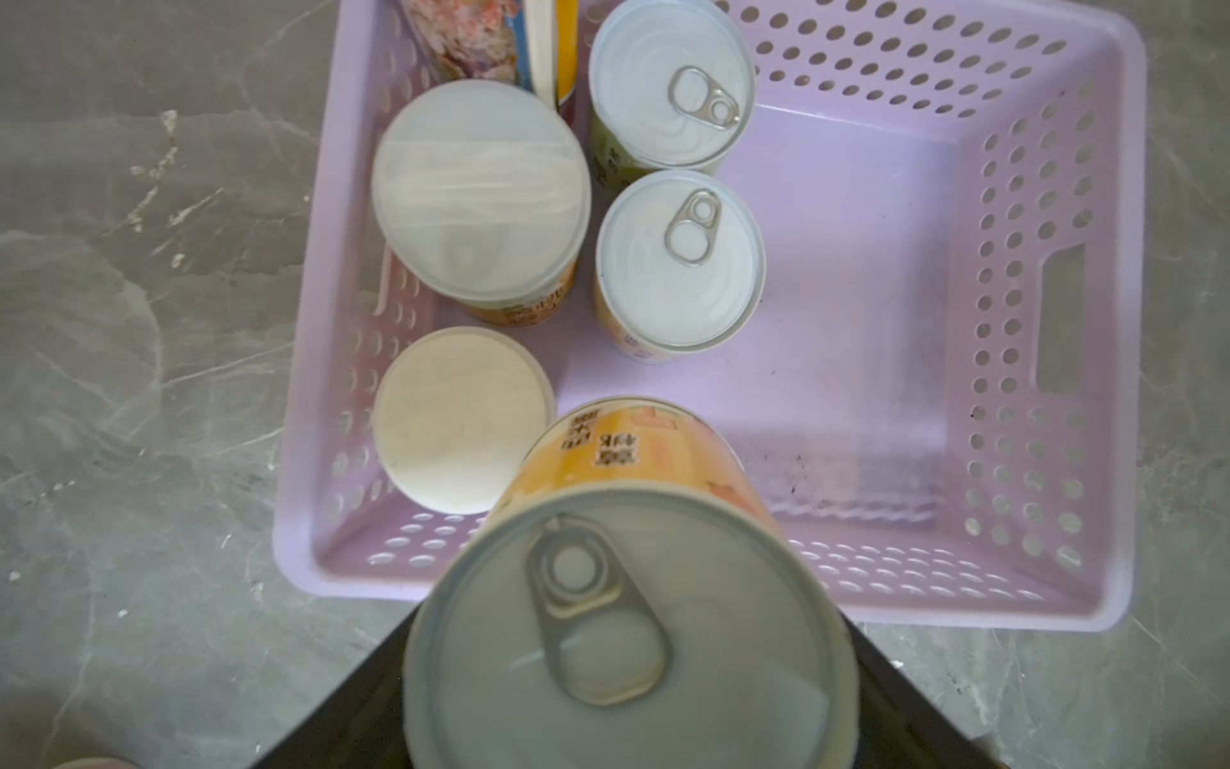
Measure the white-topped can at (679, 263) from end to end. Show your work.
Physical size ≈ 7.6 cm
Edges: (679, 170), (679, 357)
Size in pixels = 357 − 170 = 187 px
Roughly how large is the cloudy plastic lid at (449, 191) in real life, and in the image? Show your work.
Physical size ≈ 7.5 cm
Edges: (372, 191), (590, 191)
Size in pixels = 590 − 372 = 218 px
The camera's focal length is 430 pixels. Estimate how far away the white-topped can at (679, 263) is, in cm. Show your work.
Distance = focal length × physical size / size in pixels = 430 × 7.6 / 187 = 17.5 cm
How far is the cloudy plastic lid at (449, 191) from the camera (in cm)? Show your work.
Distance = focal length × physical size / size in pixels = 430 × 7.5 / 218 = 14.8 cm
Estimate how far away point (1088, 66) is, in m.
0.206
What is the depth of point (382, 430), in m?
0.154
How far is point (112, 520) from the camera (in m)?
0.210
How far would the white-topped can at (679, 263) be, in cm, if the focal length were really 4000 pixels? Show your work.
Distance = focal length × physical size / size in pixels = 4000 × 7.6 / 187 = 162.6 cm
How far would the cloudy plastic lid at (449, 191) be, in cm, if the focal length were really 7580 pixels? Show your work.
Distance = focal length × physical size / size in pixels = 7580 × 7.5 / 218 = 260.8 cm
